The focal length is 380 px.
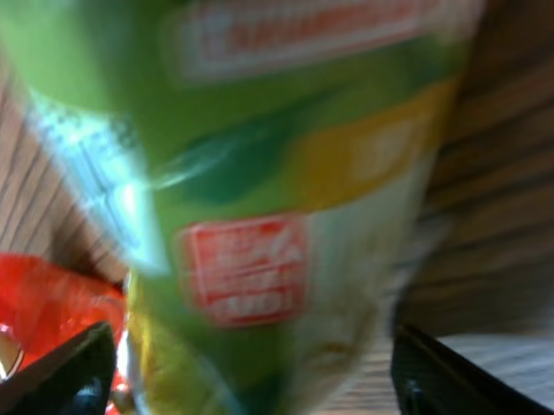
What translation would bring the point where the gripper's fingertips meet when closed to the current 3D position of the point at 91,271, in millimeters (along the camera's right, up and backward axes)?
(-71, 7, -57)

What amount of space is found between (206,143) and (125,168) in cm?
1.6

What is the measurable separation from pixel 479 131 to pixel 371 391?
85mm

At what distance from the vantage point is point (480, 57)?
0.067 meters

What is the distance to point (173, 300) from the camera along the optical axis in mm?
71

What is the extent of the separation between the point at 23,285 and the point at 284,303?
0.106 m

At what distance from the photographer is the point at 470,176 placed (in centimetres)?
7.7

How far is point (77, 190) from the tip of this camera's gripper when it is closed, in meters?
0.085

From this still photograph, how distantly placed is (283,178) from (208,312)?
30 mm

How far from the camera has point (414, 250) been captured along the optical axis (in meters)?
0.089

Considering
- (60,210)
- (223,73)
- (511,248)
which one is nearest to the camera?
(223,73)

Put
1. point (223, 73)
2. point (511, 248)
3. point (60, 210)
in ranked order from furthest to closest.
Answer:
point (60, 210) > point (511, 248) > point (223, 73)

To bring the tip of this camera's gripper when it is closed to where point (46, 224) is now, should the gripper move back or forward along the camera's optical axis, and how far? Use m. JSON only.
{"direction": "forward", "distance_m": 0.055}

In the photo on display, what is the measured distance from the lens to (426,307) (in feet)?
0.313

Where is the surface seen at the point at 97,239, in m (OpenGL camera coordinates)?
(-0.070, -0.012, -0.140)

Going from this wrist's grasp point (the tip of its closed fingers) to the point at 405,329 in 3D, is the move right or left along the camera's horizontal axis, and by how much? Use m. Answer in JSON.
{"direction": "right", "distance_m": 0.037}

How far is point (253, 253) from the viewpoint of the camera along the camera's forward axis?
0.066 m

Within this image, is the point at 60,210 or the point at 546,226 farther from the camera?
the point at 60,210

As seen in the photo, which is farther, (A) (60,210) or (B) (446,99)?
(A) (60,210)

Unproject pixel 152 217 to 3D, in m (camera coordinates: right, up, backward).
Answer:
(-0.022, -0.002, -0.066)

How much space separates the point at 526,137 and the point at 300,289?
50 mm

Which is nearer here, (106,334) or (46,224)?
(106,334)

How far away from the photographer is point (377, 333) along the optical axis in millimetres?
106

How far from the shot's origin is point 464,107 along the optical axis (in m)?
0.072

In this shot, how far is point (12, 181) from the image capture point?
147 millimetres

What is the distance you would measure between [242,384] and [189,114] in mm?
55

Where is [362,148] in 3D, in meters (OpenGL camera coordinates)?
(0.014, 0.010, -0.064)
